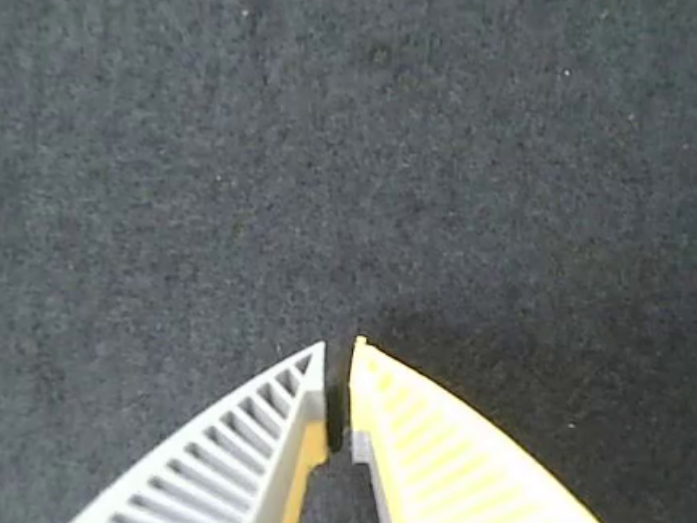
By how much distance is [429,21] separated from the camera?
136mm

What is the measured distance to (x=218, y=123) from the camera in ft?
0.45

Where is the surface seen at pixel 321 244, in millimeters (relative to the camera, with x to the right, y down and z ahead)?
(-5, -3, 137)

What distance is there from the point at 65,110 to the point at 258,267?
49 millimetres

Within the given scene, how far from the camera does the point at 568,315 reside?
13.1 cm

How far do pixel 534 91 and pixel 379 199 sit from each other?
3.4 centimetres

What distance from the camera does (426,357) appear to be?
0.14 m

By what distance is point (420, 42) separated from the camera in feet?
0.45

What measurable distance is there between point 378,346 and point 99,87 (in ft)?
0.24

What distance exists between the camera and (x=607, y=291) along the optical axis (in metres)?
0.13

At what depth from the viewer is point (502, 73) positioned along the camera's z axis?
13.3cm

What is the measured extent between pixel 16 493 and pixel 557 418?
101mm

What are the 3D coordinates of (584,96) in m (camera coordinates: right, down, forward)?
(0.043, -0.030, 0.132)

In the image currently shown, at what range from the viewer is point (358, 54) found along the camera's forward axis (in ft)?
0.45

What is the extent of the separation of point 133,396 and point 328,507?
43mm

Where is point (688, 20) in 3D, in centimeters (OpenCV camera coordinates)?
(6.4, -4.6, 13.7)

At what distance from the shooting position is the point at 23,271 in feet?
0.47

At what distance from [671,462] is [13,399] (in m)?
0.12
